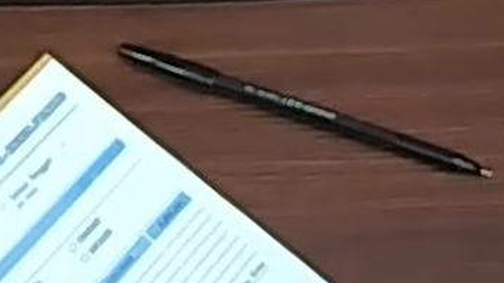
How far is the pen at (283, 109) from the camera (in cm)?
42.0
